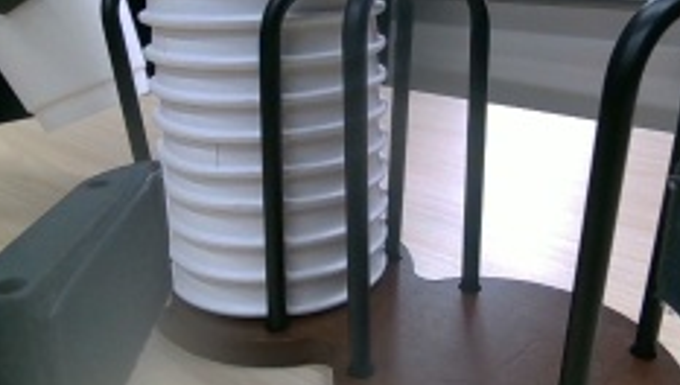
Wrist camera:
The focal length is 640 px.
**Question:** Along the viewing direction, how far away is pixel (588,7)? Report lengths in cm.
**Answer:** 142.8cm

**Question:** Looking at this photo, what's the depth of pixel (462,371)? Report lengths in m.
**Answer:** 0.195m

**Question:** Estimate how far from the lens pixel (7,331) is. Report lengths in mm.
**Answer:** 66mm

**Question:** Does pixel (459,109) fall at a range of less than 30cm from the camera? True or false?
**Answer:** False

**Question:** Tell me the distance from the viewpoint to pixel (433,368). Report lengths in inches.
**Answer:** 7.8in

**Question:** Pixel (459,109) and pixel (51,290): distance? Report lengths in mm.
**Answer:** 501mm

